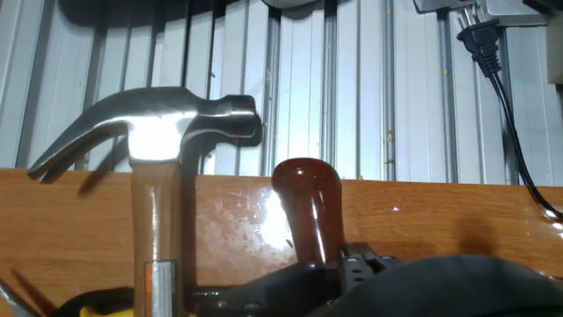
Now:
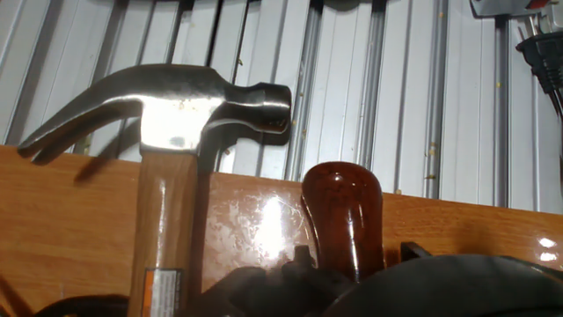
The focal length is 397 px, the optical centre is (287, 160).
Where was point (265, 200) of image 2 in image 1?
[244, 195]
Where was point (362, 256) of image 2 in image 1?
[325, 236]
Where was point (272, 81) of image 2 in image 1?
[241, 89]
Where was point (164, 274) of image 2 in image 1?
[161, 265]
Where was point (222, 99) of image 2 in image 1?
[195, 113]
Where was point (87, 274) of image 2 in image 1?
[98, 272]
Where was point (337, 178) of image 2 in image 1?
[299, 172]
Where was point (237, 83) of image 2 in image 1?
[211, 94]
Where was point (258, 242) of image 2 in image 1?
[242, 232]
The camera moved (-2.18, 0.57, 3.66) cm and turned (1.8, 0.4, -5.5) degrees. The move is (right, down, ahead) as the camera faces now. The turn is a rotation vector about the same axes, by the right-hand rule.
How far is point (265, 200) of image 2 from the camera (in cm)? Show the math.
In image 1: (244, 195)
Lens distortion: small
Corrected for the turn = (244, 195) rotated by (-1.8, -0.4, 5.5) degrees = (237, 203)
Parallax in x = 237 - 265 = -28 px
Pixels from centre = 237 - 287 = -50 px
Depth = (focal length × move right - pixels from centre × move ahead) / parallax = (397 × (-2.18) - (-50) × 3.66) / (-28) = (-865.46 - (-183)) / (-28) = -682.46 / (-28) = 24.4 cm
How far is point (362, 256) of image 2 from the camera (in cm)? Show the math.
In image 1: (325, 236)
Lens distortion: small
Corrected for the turn = (325, 236) rotated by (-1.8, -0.4, 5.5) degrees = (314, 252)
Parallax in x = 314 - 362 = -48 px
Pixels from centre = 314 - 287 = 27 px
Depth = (focal length × move right - pixels from centre × move ahead) / parallax = (397 × (-2.18) - 27 × 3.66) / (-48) = (-865.46 - 98.82) / (-48) = -964.28 / (-48) = 20.1 cm
